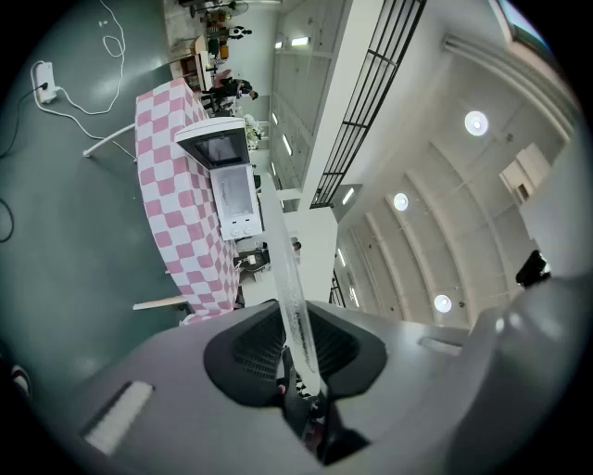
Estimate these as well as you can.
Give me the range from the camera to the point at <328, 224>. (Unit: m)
~3.97 m
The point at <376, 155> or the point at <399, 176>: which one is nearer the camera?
the point at <376, 155>
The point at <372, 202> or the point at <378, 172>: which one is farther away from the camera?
the point at <372, 202>
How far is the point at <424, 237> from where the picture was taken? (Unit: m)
~2.90 m
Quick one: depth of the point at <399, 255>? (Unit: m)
~3.68 m
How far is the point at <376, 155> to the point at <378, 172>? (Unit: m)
~0.59 m
